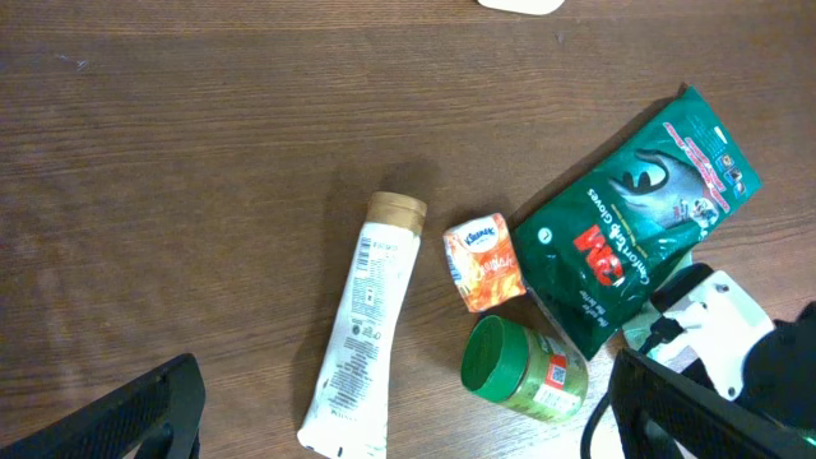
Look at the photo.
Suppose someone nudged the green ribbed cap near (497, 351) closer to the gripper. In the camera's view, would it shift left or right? left
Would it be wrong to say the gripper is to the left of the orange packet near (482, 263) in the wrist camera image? no
